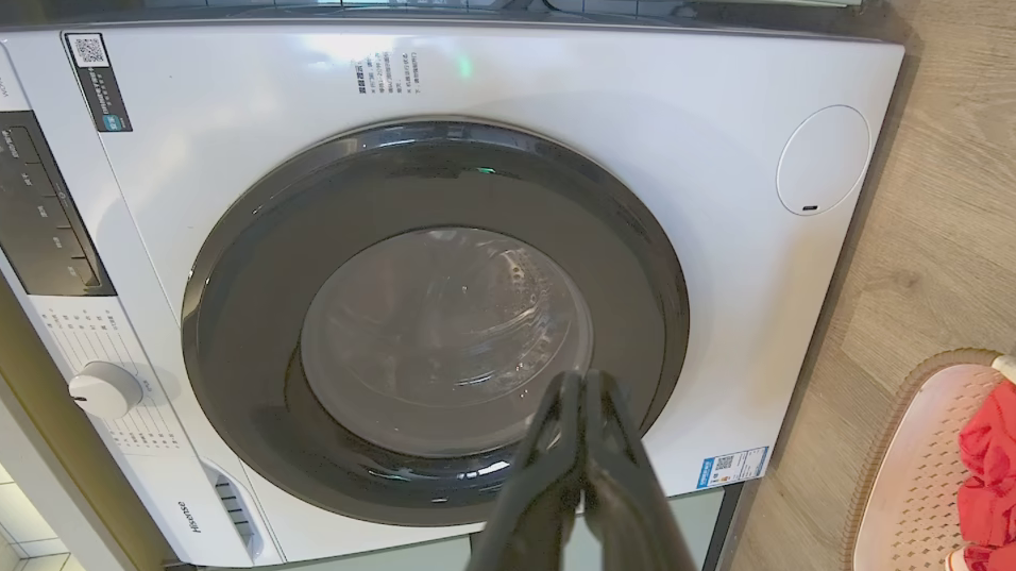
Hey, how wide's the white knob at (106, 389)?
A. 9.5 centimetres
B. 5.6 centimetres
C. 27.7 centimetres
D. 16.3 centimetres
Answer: B
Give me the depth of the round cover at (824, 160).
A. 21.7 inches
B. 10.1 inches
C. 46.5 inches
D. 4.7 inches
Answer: A
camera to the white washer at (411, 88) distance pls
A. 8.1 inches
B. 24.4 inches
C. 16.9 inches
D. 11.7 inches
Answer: C
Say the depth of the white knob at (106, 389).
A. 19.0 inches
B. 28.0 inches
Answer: A
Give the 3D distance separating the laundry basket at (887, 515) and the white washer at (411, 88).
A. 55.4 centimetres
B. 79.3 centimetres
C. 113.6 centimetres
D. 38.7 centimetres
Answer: A
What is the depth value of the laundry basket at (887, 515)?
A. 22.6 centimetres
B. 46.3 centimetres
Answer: B
